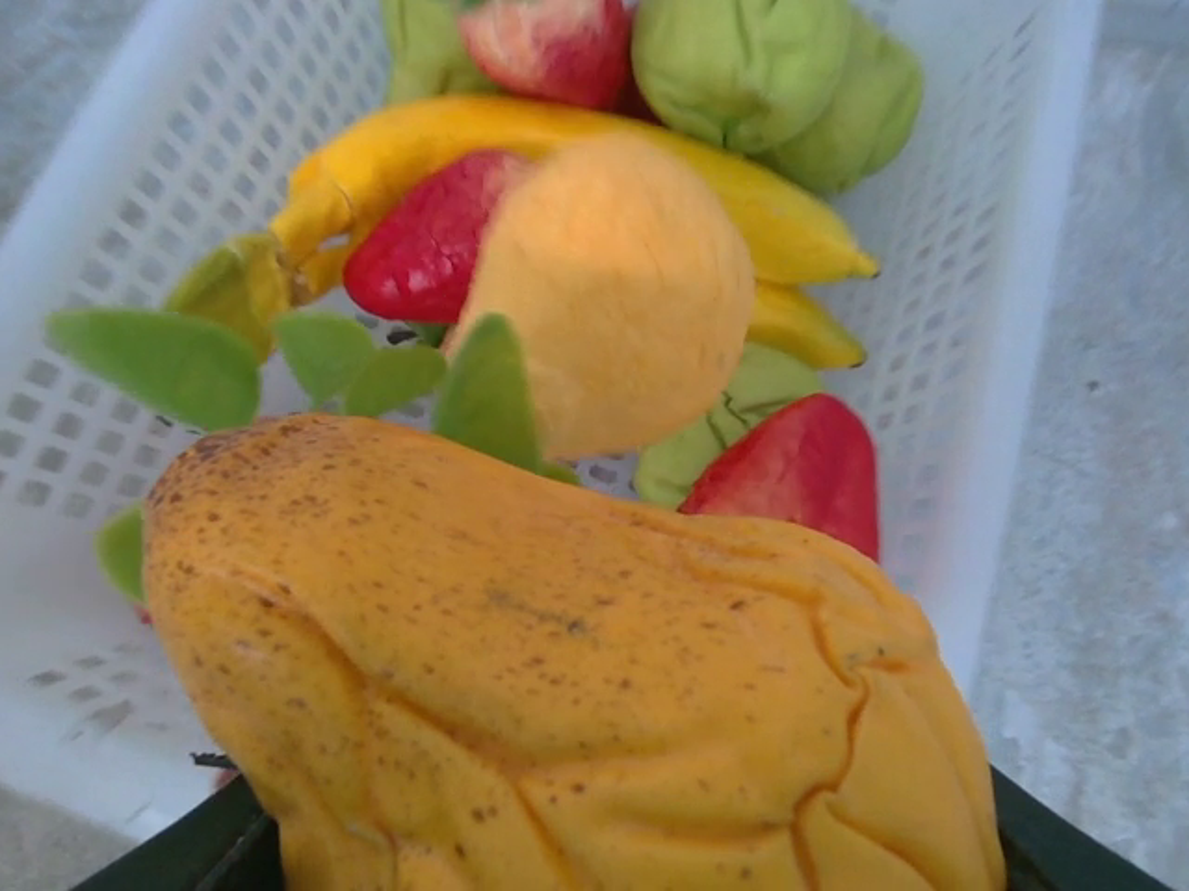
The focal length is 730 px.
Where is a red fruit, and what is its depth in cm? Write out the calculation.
Position in the image: (411, 270)
Edges: (388, 318), (468, 155)
Size in pixels = sqrt((468 - 388)^2 + (318 - 155)^2) = 182 px
True size: about 5.5 cm
Depth = focal length * true size / size in pixels = 730 * 5.5 / 182 = 22.1 cm
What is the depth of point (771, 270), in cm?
23.9
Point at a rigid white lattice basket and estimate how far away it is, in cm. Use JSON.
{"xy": [220, 91], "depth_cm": 22.5}
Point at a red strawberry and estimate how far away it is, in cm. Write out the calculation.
Position in the image: (560, 51)
Edges: (470, 54), (628, 54)
Size in pixels = 628 - 470 = 158 px
True size: about 5.0 cm
Depth = focal length * true size / size in pixels = 730 * 5.0 / 158 = 23.1 cm
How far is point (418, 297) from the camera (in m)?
0.216
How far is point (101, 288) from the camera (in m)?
0.206
